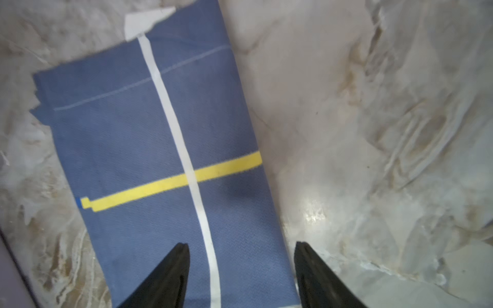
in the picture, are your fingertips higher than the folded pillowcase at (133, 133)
no

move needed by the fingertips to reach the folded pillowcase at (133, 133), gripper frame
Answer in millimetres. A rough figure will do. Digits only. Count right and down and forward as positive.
-86, -41, +63

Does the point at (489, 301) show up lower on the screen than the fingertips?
yes

